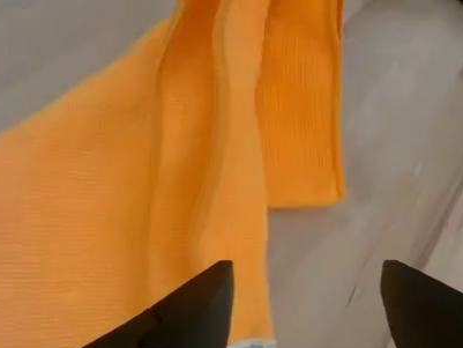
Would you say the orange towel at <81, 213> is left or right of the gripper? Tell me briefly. Left.
